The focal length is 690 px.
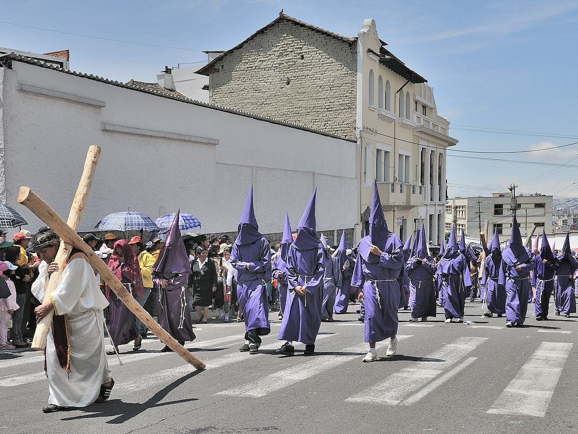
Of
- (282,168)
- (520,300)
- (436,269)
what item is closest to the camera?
(520,300)

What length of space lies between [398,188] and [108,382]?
32.5 m

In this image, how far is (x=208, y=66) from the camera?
1410 inches

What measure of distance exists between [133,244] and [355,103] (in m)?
24.0

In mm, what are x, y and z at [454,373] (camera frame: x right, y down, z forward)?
(2072, 1960, 8782)

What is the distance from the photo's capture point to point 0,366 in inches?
361

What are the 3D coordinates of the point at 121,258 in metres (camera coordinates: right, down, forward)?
(-2.60, 0.65, 10.67)

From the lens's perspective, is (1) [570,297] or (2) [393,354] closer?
(2) [393,354]

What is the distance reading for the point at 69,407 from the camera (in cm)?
663

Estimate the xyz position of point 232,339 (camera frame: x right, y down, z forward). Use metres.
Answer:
(-1.00, 2.18, 12.29)

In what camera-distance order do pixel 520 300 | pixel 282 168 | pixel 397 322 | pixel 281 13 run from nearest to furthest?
1. pixel 397 322
2. pixel 520 300
3. pixel 282 168
4. pixel 281 13

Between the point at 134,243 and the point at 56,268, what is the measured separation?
4.80m

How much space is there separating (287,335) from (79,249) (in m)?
4.45

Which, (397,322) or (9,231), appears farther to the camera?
(9,231)

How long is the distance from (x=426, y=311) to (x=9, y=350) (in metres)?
9.50

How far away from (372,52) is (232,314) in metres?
21.0

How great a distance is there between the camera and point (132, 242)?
11.5 metres

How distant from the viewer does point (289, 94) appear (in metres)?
35.0

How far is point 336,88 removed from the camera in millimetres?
34261

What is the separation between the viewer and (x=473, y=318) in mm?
17376

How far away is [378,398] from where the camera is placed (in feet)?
23.9

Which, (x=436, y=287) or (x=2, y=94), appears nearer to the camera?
(x=2, y=94)

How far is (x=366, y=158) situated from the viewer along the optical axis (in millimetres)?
34877
